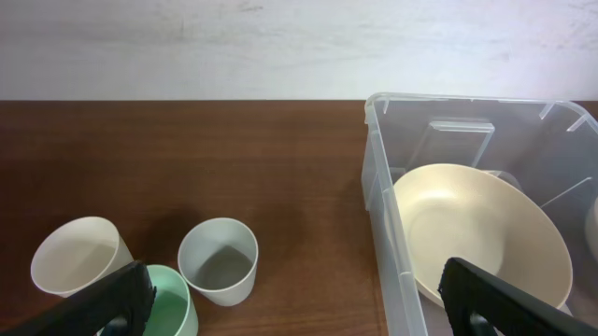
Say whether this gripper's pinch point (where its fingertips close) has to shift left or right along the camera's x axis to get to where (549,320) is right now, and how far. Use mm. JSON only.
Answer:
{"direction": "right", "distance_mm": 49}

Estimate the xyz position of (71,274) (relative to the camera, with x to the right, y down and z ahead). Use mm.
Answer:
(-241, 112, 315)

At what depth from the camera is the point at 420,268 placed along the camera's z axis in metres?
0.35

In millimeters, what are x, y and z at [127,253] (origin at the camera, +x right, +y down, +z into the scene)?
(-186, 91, 324)

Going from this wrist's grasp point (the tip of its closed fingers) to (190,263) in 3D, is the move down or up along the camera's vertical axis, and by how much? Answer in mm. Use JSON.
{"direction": "down", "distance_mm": 65}

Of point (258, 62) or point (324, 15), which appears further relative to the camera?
point (258, 62)

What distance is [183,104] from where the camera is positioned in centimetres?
57.4

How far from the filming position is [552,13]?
48.4 cm

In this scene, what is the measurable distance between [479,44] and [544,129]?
0.20m

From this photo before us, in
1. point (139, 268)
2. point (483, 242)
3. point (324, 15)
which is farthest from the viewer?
point (324, 15)

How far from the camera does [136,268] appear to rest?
8.7cm

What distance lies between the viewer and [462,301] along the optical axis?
85 millimetres

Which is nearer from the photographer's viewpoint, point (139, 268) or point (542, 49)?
point (139, 268)

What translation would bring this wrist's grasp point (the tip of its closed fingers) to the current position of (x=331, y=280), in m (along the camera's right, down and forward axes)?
(0.038, 0.102, 0.272)

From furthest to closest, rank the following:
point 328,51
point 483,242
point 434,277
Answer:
1. point 328,51
2. point 483,242
3. point 434,277

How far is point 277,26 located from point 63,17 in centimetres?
33.0

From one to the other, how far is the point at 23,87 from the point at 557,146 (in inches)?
33.77

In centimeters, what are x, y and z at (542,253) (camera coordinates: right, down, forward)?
(27.2, 9.5, 33.7)

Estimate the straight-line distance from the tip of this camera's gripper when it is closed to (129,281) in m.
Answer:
0.05

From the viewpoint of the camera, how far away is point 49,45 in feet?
1.61

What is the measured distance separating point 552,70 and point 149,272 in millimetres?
735

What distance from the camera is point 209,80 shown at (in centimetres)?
55.4

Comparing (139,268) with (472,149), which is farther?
(472,149)

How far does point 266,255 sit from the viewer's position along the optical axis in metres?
0.39

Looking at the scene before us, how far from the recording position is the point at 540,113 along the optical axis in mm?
388

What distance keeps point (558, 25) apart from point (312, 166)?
0.47 meters

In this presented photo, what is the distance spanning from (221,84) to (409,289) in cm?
47.5
